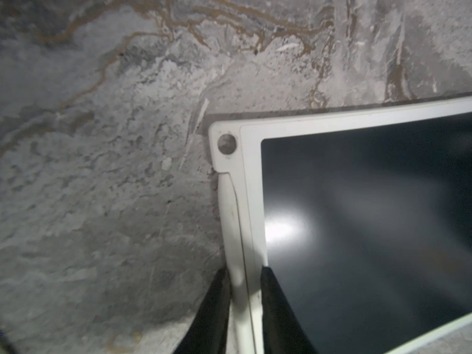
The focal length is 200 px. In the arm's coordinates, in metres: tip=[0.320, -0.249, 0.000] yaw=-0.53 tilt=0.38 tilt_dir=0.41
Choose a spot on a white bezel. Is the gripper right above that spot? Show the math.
White bezel: pixel (250, 189)
Spot straight below the gripper: (245, 282)
Offset right in the image ~ 0.001 m
Offset up in the image ~ 0.044 m
Image right, in the arm's axes = (cos(yaw), sin(yaw)) = (cos(-0.53), sin(-0.53)) = (0.863, -0.506)
Image up, in the arm's axes = (-sin(yaw), cos(yaw)) = (0.506, 0.863)
Move = offset right * image right + offset up * image up = 0.001 * (0.863, -0.506) + 0.044 * (0.506, 0.863) = (0.023, 0.037) m
Target = tip + move = (0.320, -0.249) + (0.023, 0.037) = (0.343, -0.212) m
Distance to move = sqrt(0.023**2 + 0.037**2) = 0.044 m
Lined up (within 0.02 m)? 0.044 >= 0.02, so no
